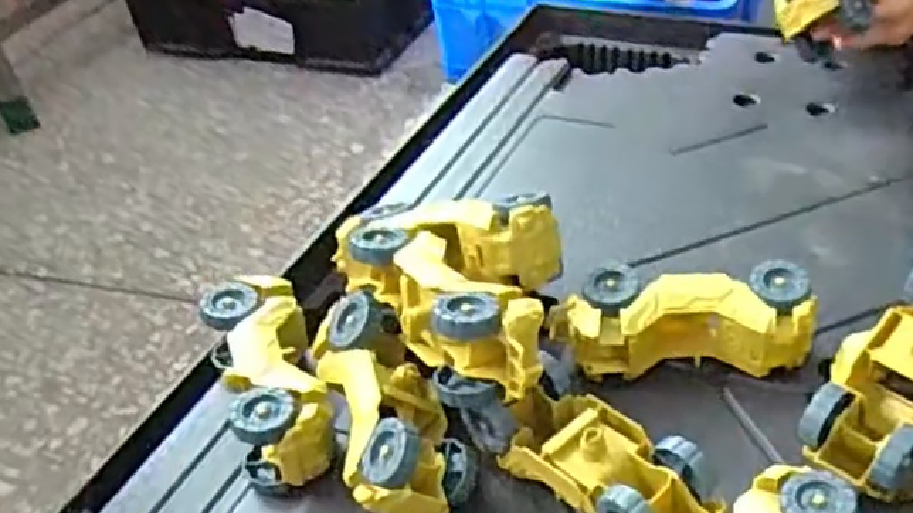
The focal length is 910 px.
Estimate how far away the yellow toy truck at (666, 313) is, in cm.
61.7
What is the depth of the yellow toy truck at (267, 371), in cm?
61.3
